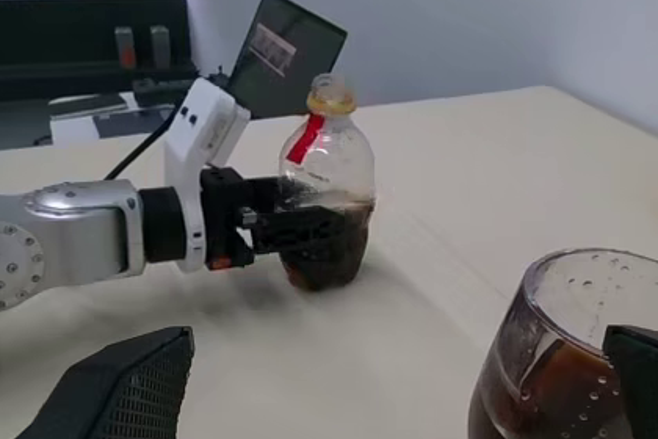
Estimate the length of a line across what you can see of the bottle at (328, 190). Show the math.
Real size ≈ 15.1 cm
Edges: (328, 76), (328, 287)
Size in the image = 287 − 76 = 211 px
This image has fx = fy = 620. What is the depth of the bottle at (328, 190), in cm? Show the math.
Depth = focal length × real size ÷ size in the image = 620 × 15.1 ÷ 211 = 44.4 cm
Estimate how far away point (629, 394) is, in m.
0.096
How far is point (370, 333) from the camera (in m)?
0.438
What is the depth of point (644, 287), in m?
0.188
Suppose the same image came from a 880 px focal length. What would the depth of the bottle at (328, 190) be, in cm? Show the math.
Depth = focal length × real size ÷ size in the image = 880 × 15.1 ÷ 211 = 63.0 cm
